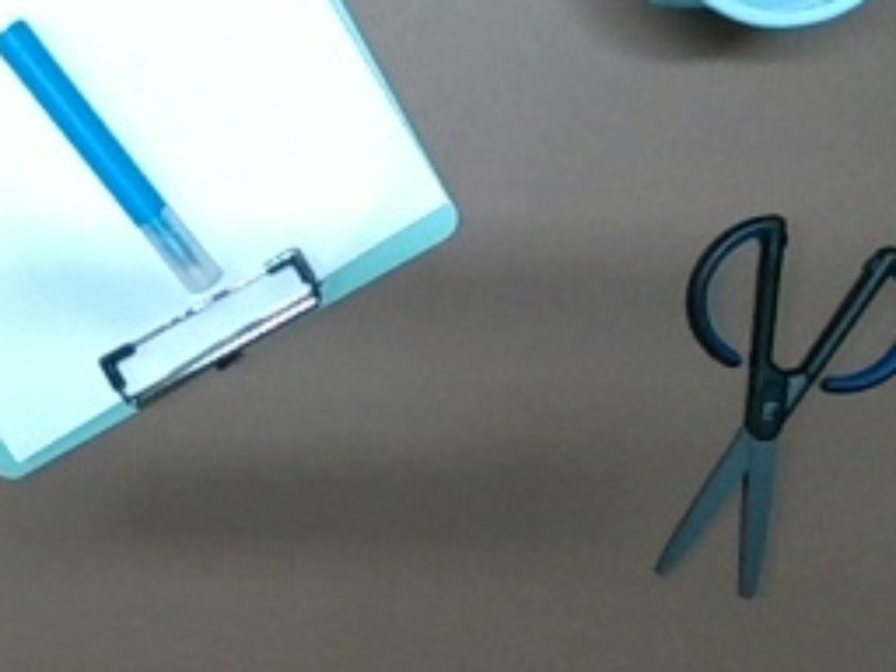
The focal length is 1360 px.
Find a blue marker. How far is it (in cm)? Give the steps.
Location: (29, 61)
Opposite edges: (6, 29), (208, 288)
Apparent size = √((208 - 6)² + (288 - 29)²) = 328 px
Real size ≈ 13.0 cm
Distance = focal length · real size / apparent size = 1360 · 13.0 / 328 = 53.9 cm
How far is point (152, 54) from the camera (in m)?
0.536
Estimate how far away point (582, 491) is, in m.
0.577
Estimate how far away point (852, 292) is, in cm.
55.4
